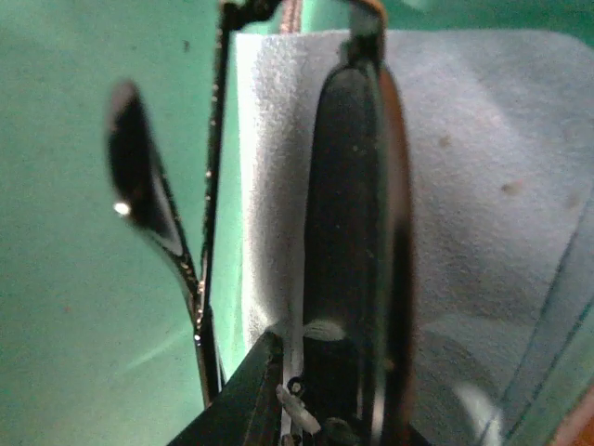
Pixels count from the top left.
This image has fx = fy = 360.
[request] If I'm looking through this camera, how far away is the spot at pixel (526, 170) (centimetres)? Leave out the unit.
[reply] 6.1
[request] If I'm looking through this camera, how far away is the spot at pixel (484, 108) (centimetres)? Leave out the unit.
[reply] 6.2
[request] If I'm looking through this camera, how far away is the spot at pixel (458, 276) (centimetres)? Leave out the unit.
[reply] 7.0
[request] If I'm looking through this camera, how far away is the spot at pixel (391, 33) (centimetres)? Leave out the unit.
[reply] 6.6
